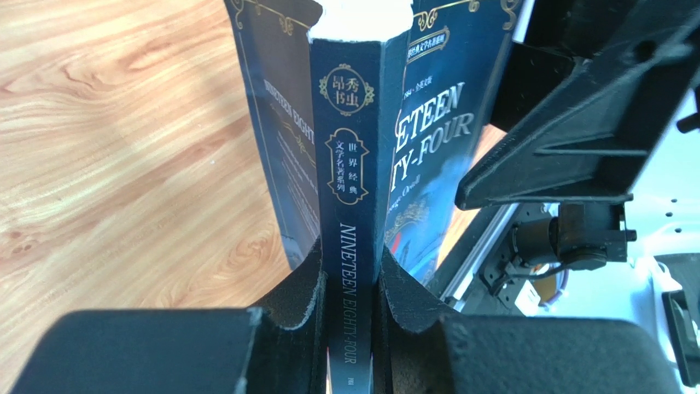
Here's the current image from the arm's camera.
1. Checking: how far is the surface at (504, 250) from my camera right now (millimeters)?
501 mm
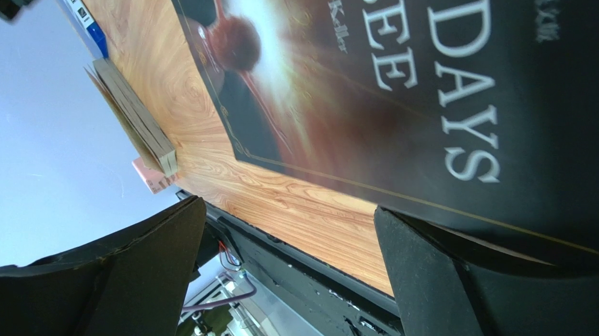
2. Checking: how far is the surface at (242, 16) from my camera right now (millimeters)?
132 mm
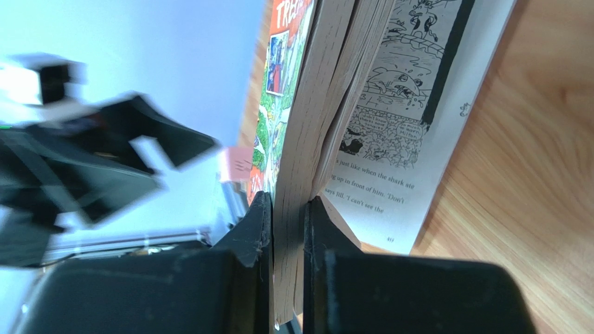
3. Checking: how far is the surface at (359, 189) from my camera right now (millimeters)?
268 mm
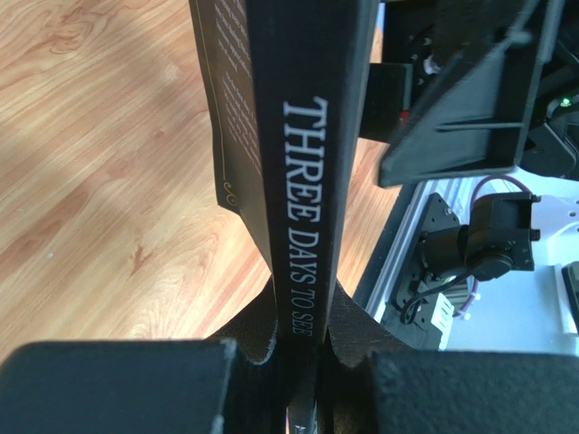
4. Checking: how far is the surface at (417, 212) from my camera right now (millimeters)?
540 mm
